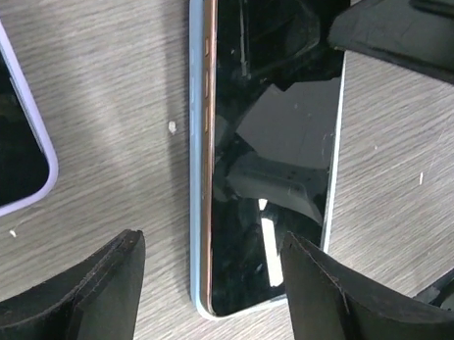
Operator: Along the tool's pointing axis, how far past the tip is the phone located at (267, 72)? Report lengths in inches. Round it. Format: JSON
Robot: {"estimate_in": 3}
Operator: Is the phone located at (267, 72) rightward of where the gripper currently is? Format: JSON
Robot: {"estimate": true}
